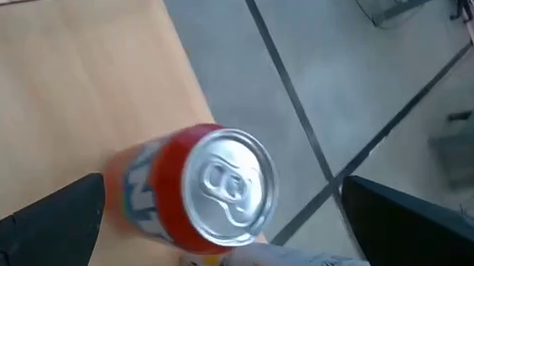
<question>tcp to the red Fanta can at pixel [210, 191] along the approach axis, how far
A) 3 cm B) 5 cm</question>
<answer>A</answer>
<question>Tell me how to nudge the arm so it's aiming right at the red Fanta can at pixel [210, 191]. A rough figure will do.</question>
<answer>Left: 1 cm; down: 2 cm</answer>
